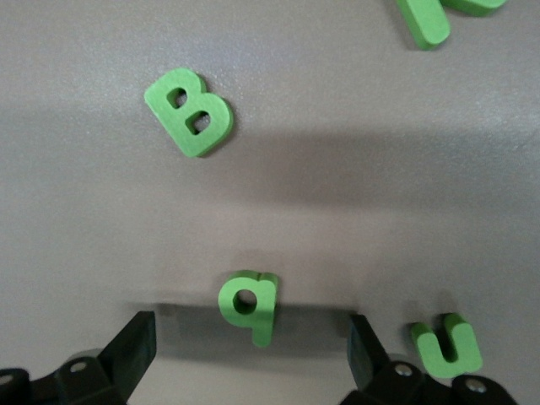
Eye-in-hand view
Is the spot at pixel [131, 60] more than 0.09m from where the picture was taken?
Yep
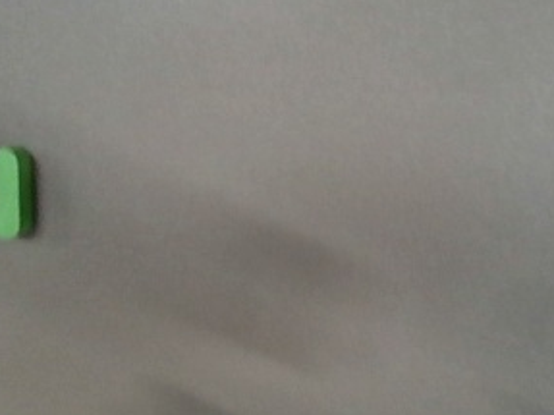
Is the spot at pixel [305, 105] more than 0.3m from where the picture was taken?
Nope
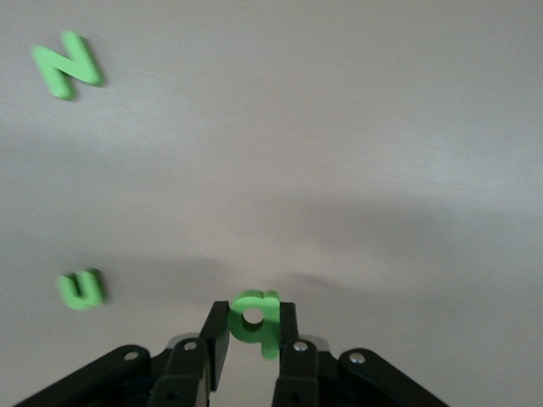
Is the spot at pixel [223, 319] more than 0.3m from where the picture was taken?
Nope
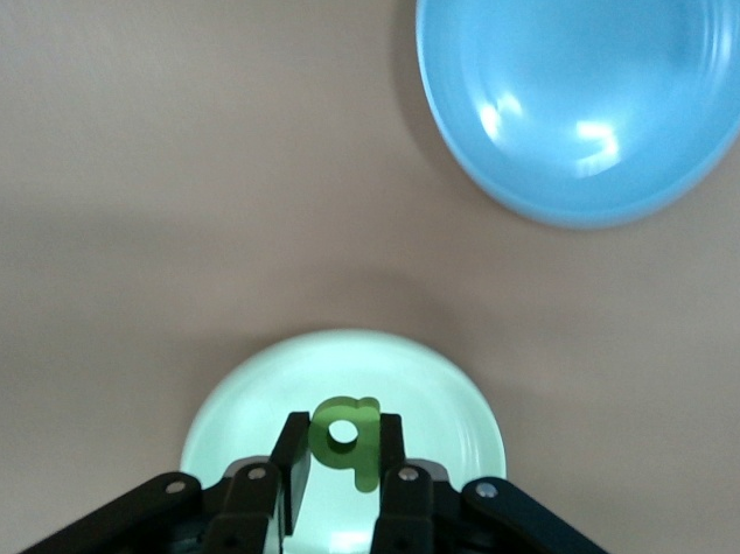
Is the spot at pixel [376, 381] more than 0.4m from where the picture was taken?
Nope
